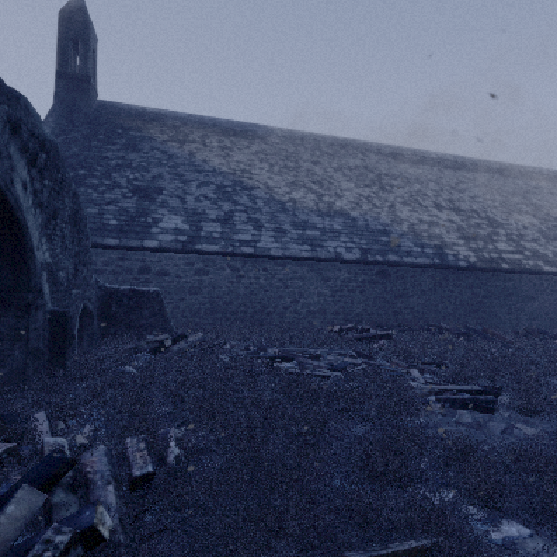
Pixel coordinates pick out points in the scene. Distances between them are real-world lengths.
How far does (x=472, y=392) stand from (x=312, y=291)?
8.03 metres

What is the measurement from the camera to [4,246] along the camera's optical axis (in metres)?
7.30

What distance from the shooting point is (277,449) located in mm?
5040

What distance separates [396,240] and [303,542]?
15.0 m

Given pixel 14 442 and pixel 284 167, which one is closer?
pixel 14 442

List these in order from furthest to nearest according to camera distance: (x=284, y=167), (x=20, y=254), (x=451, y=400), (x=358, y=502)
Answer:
(x=284, y=167)
(x=451, y=400)
(x=20, y=254)
(x=358, y=502)

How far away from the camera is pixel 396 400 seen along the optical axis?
293 inches

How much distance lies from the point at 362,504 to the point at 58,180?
7534 millimetres

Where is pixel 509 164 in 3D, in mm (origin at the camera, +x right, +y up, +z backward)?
(13374, 6514, -24934)

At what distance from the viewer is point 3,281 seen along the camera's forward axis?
7489mm

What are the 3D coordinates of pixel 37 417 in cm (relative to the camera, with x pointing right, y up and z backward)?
(-302, -177, -593)

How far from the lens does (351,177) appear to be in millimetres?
20223

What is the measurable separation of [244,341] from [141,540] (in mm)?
9801

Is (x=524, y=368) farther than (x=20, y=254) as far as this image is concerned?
Yes

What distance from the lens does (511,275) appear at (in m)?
17.8

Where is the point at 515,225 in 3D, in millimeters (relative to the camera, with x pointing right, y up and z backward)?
(11206, 2494, -20287)

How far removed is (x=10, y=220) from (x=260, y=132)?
52.5 feet

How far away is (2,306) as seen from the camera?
7.56 meters

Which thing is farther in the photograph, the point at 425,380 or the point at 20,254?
the point at 425,380

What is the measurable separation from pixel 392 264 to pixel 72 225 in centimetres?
1090

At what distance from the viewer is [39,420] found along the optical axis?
19.2 ft

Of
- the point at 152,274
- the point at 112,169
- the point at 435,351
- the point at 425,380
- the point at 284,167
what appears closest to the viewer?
the point at 425,380

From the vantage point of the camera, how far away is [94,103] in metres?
20.0
